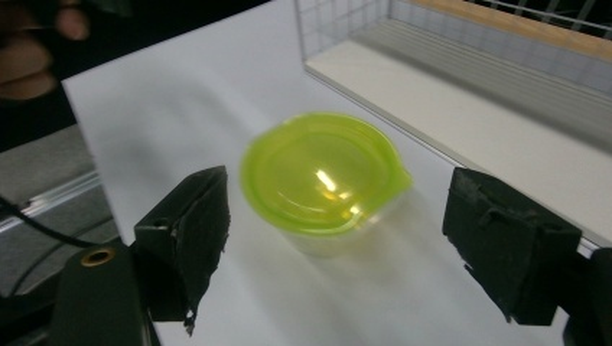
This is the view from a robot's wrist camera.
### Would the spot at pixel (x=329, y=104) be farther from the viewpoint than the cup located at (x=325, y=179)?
Yes.

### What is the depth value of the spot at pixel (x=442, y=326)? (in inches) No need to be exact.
Roughly 8 in from the viewpoint.

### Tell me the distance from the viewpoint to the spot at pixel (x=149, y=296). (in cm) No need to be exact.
The spot at pixel (x=149, y=296) sits about 7 cm away.

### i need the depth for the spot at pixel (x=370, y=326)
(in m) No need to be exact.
It's 0.20 m away.

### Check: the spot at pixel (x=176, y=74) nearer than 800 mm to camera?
Yes.

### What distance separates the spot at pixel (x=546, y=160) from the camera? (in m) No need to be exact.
Approximately 0.25 m.

